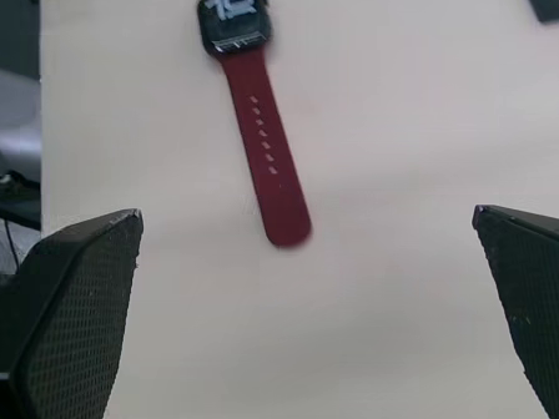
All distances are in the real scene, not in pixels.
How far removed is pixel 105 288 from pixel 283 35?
0.680 feet

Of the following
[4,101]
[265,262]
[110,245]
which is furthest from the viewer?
[4,101]

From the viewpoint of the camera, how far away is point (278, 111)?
0.790 ft

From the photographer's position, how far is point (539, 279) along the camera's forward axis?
8.2 centimetres

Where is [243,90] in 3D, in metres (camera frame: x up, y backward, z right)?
(0.060, -0.242, -0.018)

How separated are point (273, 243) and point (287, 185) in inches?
1.11

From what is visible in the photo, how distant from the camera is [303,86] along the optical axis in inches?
9.69

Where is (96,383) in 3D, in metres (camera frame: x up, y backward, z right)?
(-0.027, -0.077, -0.029)

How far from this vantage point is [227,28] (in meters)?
0.243

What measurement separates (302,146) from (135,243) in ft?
0.485

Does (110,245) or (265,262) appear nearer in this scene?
(110,245)

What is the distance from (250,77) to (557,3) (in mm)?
170

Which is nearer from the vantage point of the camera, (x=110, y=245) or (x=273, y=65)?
(x=110, y=245)

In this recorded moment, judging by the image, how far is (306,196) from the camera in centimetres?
22.8

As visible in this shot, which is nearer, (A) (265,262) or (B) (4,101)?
(A) (265,262)

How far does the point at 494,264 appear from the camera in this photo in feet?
0.322

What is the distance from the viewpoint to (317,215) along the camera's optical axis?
0.224 m

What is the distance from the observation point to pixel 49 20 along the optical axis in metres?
0.268

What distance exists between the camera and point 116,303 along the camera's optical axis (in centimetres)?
8.7

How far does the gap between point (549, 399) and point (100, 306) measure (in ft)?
0.242

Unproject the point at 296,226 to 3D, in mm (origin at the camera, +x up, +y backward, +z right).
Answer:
(-7, -222, 7)

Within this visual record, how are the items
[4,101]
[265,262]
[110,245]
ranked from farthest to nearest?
[4,101] > [265,262] > [110,245]

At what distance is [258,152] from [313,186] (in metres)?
0.031
